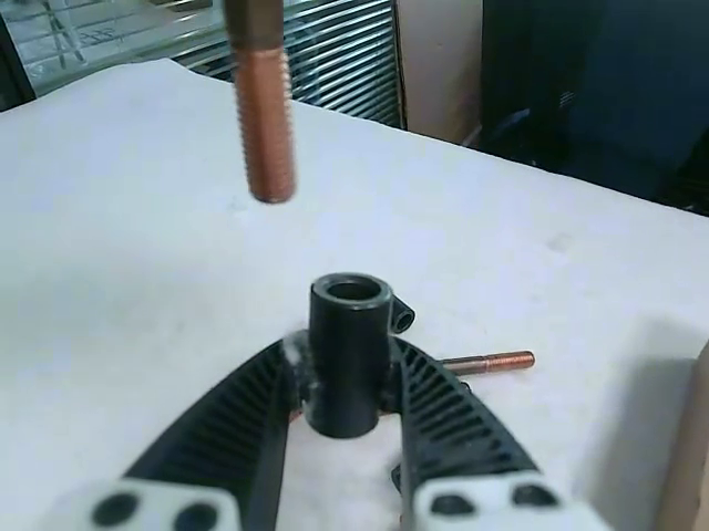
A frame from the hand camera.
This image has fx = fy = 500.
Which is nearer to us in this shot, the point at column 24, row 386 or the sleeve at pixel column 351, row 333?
sleeve at pixel column 351, row 333
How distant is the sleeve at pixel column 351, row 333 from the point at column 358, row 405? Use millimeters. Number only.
20
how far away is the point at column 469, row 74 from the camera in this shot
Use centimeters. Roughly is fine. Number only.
136
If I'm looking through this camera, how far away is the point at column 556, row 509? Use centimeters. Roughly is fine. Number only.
7
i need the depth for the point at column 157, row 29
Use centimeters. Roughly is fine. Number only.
74
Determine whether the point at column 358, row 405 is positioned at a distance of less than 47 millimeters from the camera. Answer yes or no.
no
